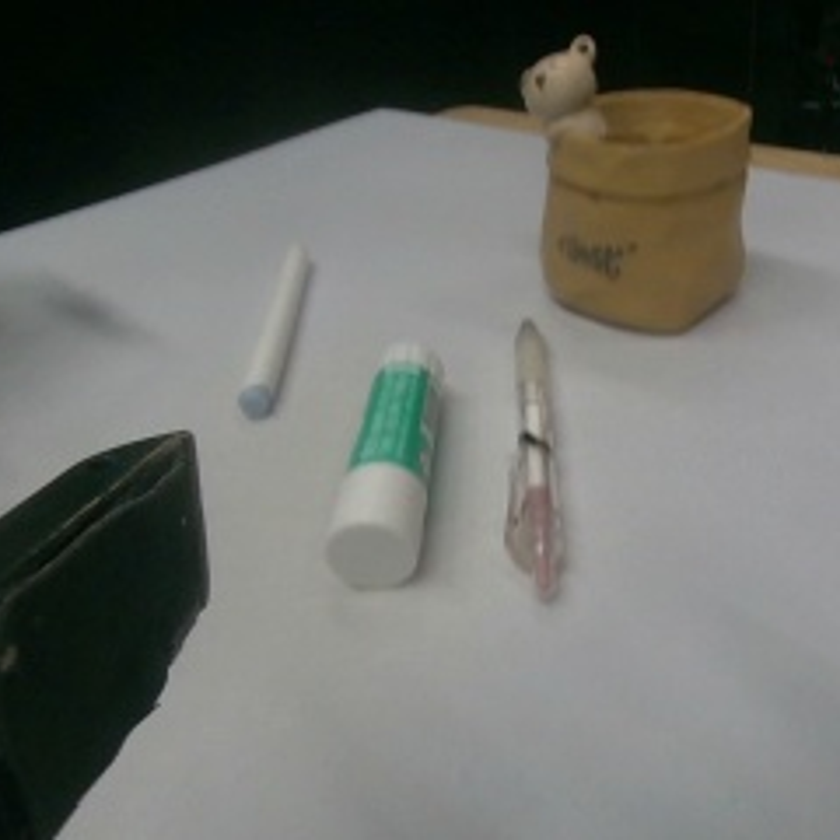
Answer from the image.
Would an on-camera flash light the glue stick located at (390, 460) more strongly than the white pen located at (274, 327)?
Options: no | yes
yes
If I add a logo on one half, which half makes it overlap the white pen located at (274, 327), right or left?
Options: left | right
left
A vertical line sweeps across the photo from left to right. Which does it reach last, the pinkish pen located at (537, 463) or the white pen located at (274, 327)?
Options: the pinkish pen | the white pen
the pinkish pen
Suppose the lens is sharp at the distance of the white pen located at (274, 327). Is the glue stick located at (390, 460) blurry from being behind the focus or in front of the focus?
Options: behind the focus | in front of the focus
in front of the focus
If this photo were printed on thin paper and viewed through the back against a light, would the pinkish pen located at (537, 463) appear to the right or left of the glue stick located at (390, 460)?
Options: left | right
left
